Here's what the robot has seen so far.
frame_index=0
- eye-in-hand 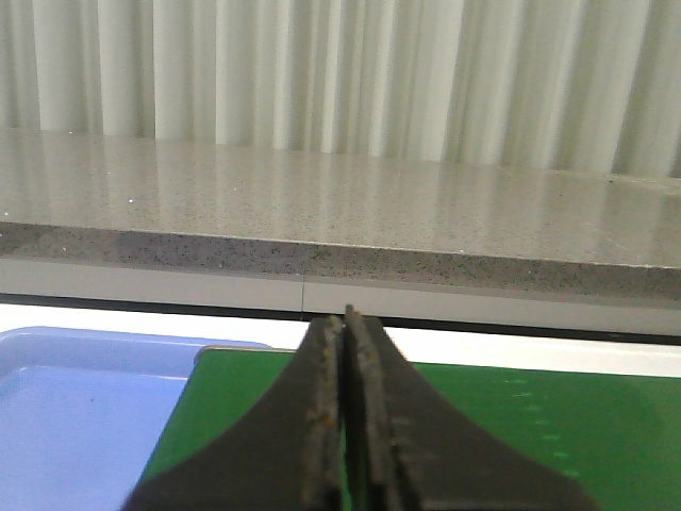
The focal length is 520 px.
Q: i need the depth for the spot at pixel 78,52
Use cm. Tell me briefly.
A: 115.4 centimeters or so.
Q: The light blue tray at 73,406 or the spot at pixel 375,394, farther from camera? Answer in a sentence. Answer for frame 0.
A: The light blue tray at 73,406 is the farther one.
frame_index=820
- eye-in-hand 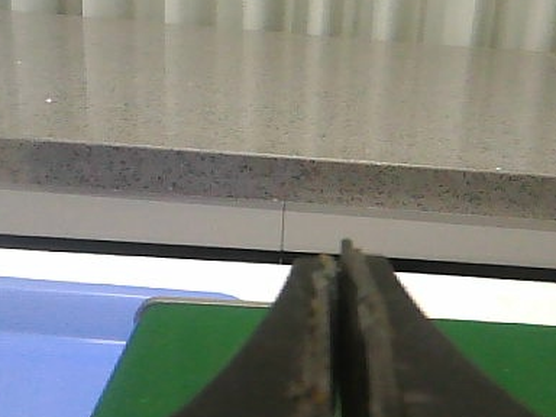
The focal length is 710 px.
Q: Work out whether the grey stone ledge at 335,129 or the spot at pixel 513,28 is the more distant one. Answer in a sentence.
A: That's the spot at pixel 513,28.
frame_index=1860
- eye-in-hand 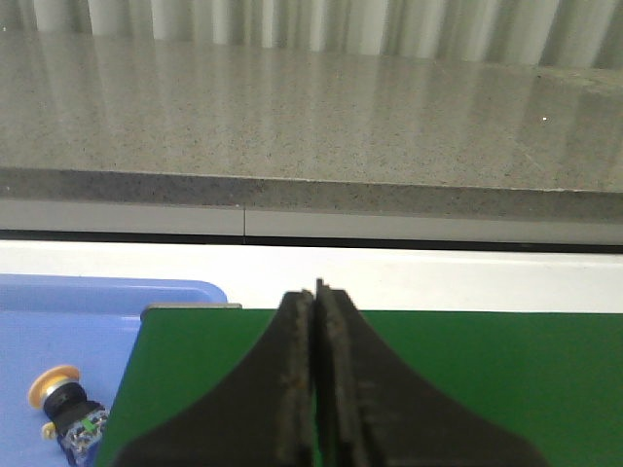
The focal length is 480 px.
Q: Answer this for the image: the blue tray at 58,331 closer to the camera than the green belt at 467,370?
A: no
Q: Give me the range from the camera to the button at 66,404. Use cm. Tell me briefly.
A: Estimated at 35.5 centimeters.
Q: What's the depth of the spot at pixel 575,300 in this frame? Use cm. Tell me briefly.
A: About 53.9 centimeters from the camera.
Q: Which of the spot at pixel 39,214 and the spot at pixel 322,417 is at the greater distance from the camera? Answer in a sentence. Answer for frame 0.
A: The spot at pixel 39,214 is deeper.
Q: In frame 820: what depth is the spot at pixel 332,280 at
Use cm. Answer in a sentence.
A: It's roughly 11.7 centimeters from the lens.
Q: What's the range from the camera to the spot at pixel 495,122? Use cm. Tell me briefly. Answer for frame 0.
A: Roughly 118.4 centimeters from the viewpoint.
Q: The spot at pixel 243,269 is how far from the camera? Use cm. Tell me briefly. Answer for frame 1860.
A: 55.2 centimeters from the camera.
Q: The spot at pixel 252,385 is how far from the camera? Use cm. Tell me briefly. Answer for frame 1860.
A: 7.6 centimeters, roughly.
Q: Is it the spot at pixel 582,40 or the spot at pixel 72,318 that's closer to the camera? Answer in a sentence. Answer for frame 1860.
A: The spot at pixel 72,318 is nearer.
